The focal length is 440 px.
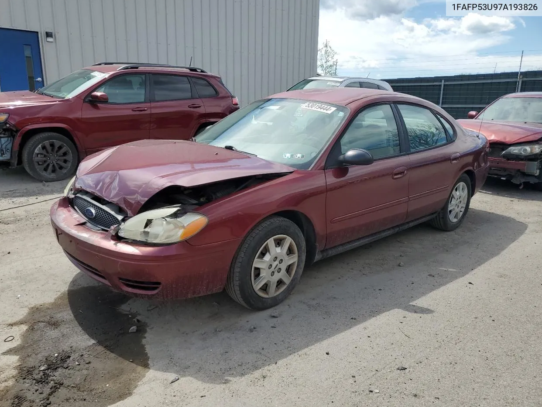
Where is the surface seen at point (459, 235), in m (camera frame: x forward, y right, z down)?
(5.34, 2.28, 0.39)

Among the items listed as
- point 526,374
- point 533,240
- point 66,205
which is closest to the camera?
point 526,374

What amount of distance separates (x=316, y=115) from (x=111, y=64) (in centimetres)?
512

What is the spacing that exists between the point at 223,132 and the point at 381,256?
2.06m

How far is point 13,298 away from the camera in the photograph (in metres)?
3.43

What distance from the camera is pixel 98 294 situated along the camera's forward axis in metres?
3.53

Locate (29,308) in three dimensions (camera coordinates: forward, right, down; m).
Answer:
(3.30, -1.81, 0.79)

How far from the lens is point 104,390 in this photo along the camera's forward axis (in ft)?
8.12

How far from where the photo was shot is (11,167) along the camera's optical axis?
259 inches

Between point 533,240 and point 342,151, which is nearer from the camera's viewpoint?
point 342,151

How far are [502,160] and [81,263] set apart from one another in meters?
6.87

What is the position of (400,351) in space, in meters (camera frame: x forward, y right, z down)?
(2.95, 0.87, 0.99)

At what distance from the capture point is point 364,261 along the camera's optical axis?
14.6 ft

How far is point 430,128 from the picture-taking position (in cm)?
494

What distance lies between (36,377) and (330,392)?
5.59ft

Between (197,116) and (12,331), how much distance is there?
5417 mm

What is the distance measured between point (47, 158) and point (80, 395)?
16.3ft

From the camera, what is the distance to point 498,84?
646 inches

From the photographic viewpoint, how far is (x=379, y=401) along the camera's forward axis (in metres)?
2.48

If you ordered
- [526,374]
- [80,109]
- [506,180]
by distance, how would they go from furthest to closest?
[506,180] → [80,109] → [526,374]

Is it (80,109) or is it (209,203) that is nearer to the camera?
(209,203)

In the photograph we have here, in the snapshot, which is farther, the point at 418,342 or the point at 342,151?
the point at 342,151

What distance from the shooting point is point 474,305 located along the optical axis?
3.63m
